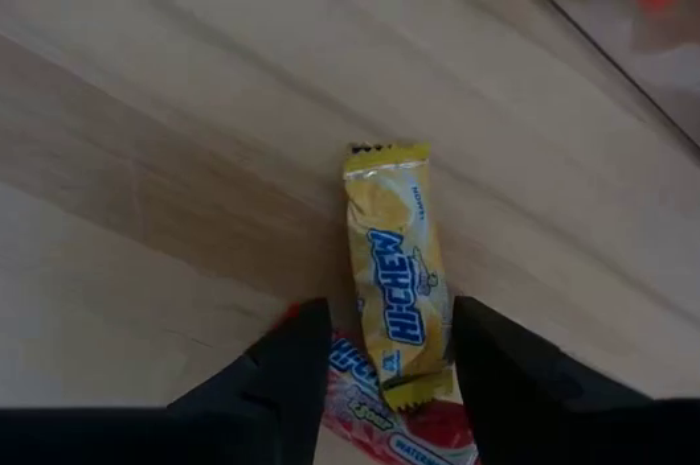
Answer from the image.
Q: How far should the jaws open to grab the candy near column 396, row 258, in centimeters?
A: 2 centimeters
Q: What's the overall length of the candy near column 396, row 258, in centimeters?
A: 6 centimeters
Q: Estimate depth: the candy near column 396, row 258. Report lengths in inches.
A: 4 inches
